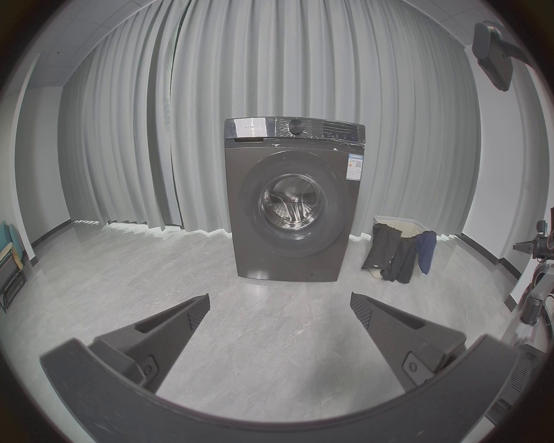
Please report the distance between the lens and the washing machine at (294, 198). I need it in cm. approximately 66.1 cm
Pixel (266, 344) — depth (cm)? approximately 51.1 cm
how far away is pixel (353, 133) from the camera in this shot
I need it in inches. approximately 20.2 in
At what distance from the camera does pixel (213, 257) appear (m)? approximately 1.042 m
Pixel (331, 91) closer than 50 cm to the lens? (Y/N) N
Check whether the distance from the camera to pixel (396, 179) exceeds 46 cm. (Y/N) Y
